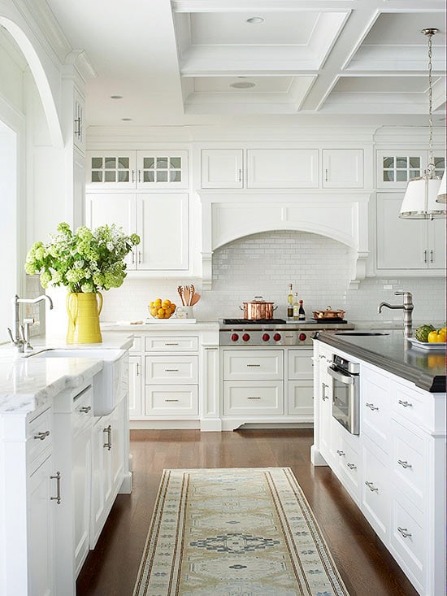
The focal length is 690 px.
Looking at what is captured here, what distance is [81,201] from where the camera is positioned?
15.8ft

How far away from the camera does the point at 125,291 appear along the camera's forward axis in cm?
677

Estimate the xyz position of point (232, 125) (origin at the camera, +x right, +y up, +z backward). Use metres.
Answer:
(0.09, 1.58, -6.30)

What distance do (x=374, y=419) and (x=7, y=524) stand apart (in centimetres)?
188

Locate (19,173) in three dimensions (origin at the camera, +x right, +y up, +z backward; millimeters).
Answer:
(-1303, 796, -4391)

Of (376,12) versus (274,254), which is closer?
(376,12)

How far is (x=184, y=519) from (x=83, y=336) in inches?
46.4

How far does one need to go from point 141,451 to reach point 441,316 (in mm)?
3409

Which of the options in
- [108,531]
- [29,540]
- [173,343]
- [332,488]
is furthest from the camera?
[173,343]

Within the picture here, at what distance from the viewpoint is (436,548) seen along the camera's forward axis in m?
2.42

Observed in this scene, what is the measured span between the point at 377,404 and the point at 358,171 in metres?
3.63

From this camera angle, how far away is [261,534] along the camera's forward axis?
11.5ft

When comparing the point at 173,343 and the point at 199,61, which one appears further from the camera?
the point at 173,343

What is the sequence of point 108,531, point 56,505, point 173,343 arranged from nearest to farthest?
point 56,505
point 108,531
point 173,343

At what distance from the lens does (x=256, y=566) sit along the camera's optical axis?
310 centimetres

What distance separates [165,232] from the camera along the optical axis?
6.43 metres

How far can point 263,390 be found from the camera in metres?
6.17

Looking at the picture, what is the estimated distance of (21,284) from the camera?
14.5 ft

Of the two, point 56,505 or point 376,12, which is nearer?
point 56,505

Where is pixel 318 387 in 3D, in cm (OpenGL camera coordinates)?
(67, -63, -483)

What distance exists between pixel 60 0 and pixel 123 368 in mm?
2001

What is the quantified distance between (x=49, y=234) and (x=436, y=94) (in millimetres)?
3412

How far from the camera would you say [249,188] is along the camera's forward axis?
635 cm
